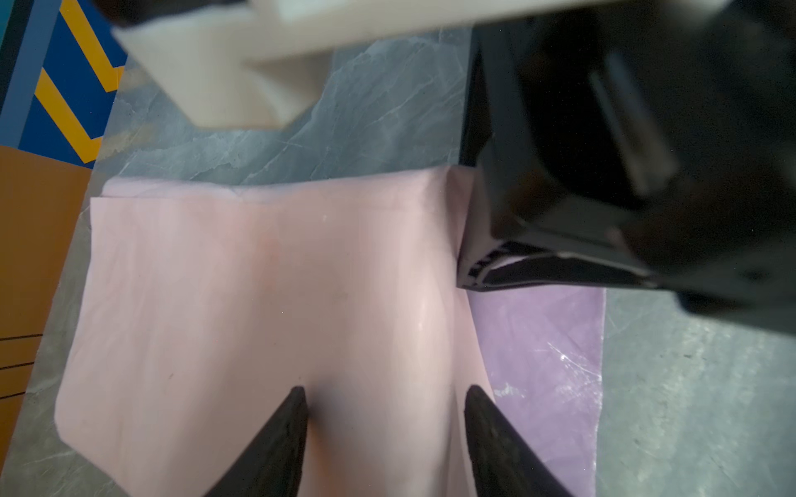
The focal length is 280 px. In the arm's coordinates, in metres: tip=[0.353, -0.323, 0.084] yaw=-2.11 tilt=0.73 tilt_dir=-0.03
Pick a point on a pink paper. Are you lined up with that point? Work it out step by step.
Pink paper: at (241, 299)
Spot straight below the gripper: (434, 360)
Gap right in the picture ≈ -0.056 m
Gap up in the picture ≈ 0.033 m
Picture right, in the arm's axes = (cos(yaw), sin(yaw)) = (cos(-2.11), sin(-2.11)) = (-0.513, -0.858)
Picture up, in the arm's axes = (-sin(yaw), cos(yaw)) = (0.858, -0.513)
Move = gap right × picture right + gap up × picture up = -0.056 × (-0.513, -0.858) + 0.033 × (0.858, -0.513) = (0.057, 0.031) m
New position = tip + move = (0.353, -0.323) + (0.057, 0.031) = (0.410, -0.292) m
Length of the move = √(0.057² + 0.031²) = 0.065 m
Lined up (within 0.02 m)? 0.065 ≥ 0.02, so no
